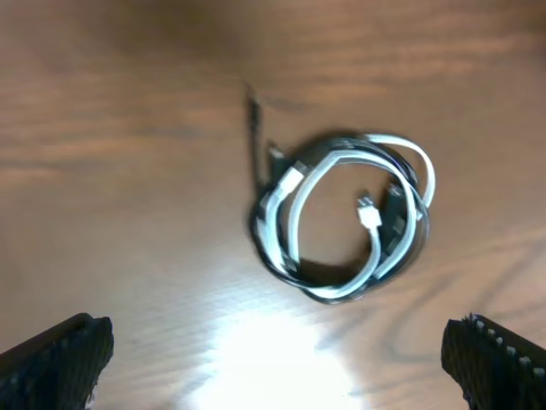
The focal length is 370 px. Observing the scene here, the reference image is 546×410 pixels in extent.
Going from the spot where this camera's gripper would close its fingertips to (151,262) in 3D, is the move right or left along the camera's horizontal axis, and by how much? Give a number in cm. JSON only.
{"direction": "left", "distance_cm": 9.4}

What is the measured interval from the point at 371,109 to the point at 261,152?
4.04 inches

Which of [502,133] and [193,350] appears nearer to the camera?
[193,350]

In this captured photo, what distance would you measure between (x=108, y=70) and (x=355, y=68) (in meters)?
0.195

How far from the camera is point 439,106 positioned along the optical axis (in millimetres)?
326

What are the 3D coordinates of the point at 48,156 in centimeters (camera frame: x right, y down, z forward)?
(-16.3, -3.5, 26.9)

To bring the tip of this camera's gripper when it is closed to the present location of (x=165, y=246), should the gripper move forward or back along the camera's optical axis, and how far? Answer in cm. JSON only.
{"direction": "forward", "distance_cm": 19.2}

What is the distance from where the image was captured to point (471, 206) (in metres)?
0.337

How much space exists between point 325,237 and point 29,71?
0.255 m

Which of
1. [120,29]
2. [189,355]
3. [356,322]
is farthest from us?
[356,322]

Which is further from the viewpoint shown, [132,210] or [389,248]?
[389,248]

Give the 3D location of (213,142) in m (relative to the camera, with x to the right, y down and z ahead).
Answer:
(-0.047, -0.049, 0.291)

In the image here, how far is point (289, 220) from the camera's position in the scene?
30.3 cm

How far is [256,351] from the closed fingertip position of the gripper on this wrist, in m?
0.227

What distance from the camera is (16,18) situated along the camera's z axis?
26.2cm

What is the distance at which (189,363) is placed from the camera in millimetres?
295

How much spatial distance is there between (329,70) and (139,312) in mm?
247

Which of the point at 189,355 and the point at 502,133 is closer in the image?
the point at 189,355

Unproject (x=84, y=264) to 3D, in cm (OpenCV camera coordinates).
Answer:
(-14.0, 4.5, 27.7)

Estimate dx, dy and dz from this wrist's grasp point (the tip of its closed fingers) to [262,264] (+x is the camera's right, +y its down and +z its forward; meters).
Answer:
(-0.010, 0.015, 0.207)

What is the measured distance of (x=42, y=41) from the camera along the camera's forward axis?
265 millimetres

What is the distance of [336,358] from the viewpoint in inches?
12.55

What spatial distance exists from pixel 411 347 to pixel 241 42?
0.301 meters

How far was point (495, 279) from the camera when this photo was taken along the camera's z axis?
34.6 centimetres

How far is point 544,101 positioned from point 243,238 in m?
0.315

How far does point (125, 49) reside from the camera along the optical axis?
0.276m

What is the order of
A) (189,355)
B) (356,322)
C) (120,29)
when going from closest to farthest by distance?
(120,29) < (189,355) < (356,322)
